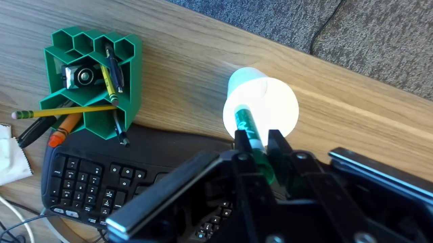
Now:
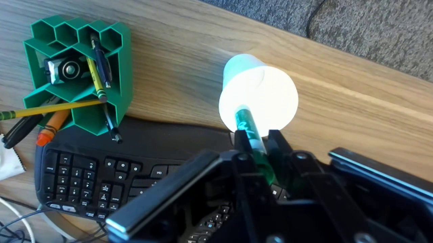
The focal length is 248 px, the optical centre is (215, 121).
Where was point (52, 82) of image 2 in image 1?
[68, 87]
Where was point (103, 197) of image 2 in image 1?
[106, 204]
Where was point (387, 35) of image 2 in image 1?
[389, 57]
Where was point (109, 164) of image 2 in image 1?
[114, 170]
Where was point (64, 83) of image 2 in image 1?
[78, 88]
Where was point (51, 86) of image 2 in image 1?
[66, 90]
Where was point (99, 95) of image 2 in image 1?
[111, 99]
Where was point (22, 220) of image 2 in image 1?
[24, 224]
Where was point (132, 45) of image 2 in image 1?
[143, 56]
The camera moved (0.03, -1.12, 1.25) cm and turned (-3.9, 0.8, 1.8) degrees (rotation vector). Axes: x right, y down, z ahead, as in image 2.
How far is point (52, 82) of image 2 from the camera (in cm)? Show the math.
In image 1: (68, 87)
Lens distortion: small
With the camera's turn undone = (68, 87) rotated by (3.9, -0.8, -1.8) degrees = (60, 74)
Shift in x = 60 - 52 = 8 px, too small to triangulate
Depth: about 27.8 cm
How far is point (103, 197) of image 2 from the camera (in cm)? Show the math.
In image 1: (106, 204)
Lens distortion: small
With the camera's turn undone = (106, 204) rotated by (3.9, -0.8, -1.8) degrees = (107, 189)
Shift in y = 189 - 197 = -8 px, too small to triangulate
Depth: about 40.8 cm
